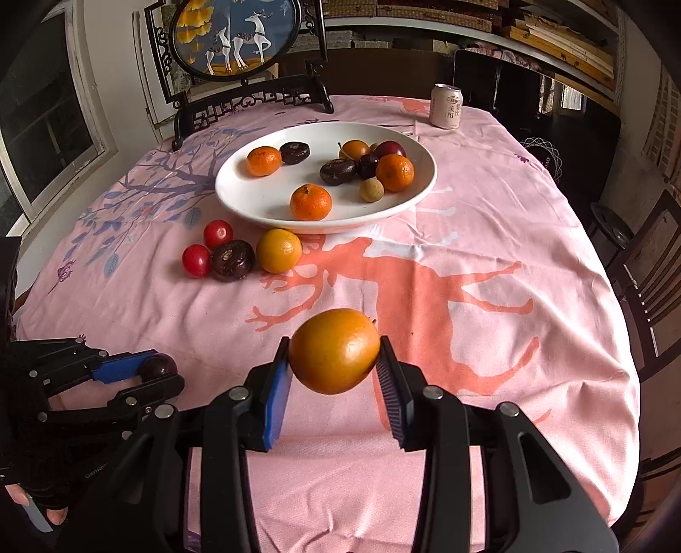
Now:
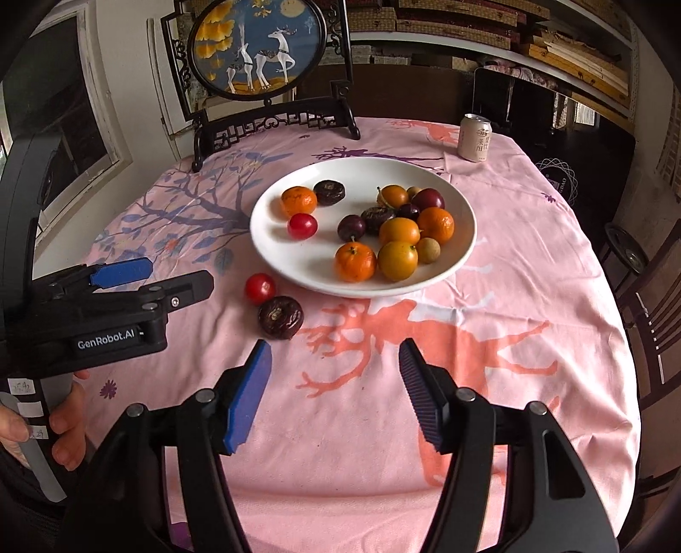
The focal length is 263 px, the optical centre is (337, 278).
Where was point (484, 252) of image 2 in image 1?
[448, 198]
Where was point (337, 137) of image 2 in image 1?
[311, 112]
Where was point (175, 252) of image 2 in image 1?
[149, 216]
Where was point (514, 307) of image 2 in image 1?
[480, 247]
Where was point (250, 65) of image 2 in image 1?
[228, 47]
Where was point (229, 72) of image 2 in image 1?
[207, 55]
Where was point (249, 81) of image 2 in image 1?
[227, 62]
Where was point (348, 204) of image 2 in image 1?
[312, 162]
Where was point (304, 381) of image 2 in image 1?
[255, 315]
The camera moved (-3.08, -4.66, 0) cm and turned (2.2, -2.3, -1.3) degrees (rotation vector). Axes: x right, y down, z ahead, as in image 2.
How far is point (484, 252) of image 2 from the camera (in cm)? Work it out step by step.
In image 1: (448, 198)
Lens distortion: too large to triangulate
Depth ≈ 26.5 cm
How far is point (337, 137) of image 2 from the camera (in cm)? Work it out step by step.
In image 1: (311, 112)
Lens distortion: too large to triangulate
Depth ≈ 52.8 cm
